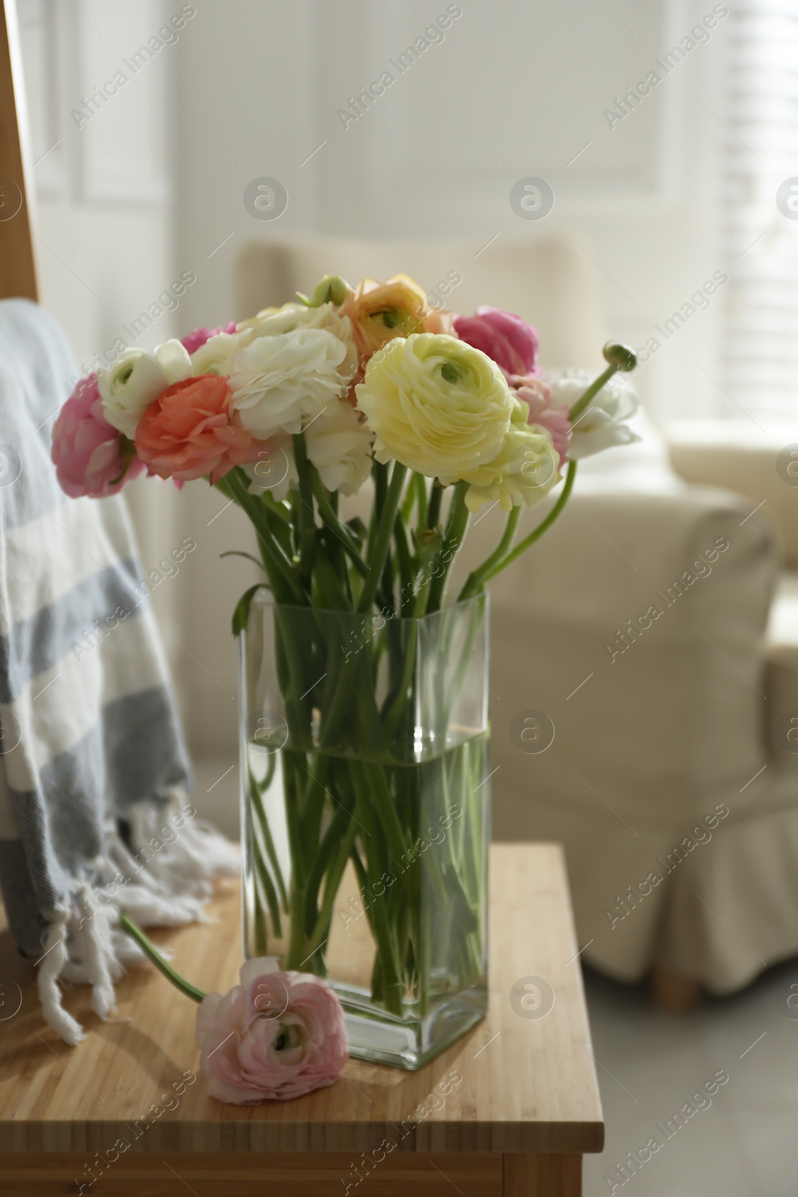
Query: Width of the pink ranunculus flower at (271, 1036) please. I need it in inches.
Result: 2.5 inches
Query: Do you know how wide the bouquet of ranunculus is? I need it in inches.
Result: 10.1 inches
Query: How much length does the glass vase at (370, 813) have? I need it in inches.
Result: 8.3 inches
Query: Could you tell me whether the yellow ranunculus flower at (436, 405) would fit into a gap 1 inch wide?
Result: No
